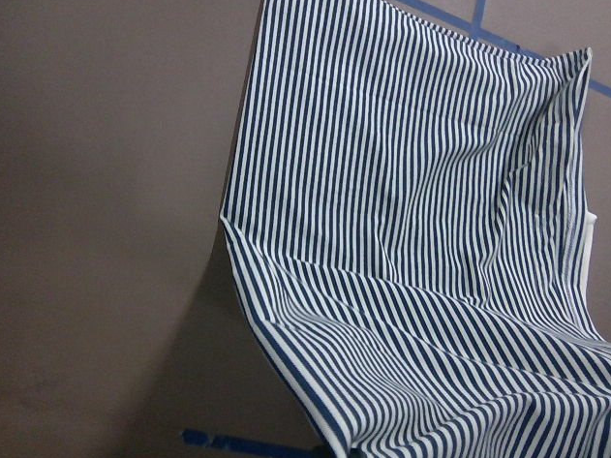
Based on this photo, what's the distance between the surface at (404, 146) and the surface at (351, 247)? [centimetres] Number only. 10.3
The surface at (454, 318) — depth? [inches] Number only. 14.2
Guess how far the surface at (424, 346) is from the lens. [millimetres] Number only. 326
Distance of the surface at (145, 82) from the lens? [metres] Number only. 0.345
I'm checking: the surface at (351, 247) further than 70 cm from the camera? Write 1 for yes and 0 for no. 0
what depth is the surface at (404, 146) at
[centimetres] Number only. 39.0
